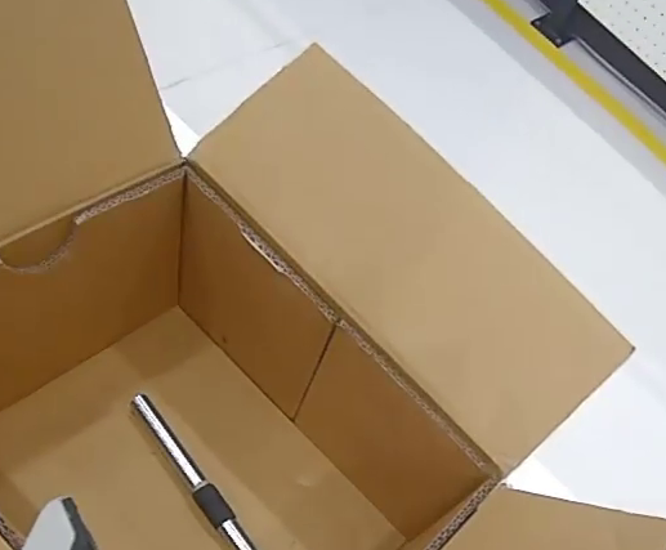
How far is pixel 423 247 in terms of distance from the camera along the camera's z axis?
420 millimetres

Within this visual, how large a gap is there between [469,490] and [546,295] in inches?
5.57

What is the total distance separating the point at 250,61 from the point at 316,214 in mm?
1400

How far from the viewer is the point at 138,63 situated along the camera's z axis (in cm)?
42.7

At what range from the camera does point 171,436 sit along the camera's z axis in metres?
0.482

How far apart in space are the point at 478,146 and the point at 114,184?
4.971 feet

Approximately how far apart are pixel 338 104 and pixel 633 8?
2139 mm

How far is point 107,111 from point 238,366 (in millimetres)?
228

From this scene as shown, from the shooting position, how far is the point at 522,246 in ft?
1.367

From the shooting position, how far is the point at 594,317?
39.7 centimetres

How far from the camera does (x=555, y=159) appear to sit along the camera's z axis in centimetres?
188.8

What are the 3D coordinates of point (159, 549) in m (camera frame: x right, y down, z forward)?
(-0.131, 0.202, 0.439)

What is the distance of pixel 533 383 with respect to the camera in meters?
0.383

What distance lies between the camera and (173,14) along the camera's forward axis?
1.753 metres

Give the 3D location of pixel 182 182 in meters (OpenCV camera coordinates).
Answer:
(-0.104, -0.059, 0.468)

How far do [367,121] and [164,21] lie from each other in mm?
1438

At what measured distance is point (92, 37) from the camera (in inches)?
16.02

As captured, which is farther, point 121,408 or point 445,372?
point 121,408

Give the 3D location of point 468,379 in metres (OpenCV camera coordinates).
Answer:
(0.084, 0.068, 0.386)
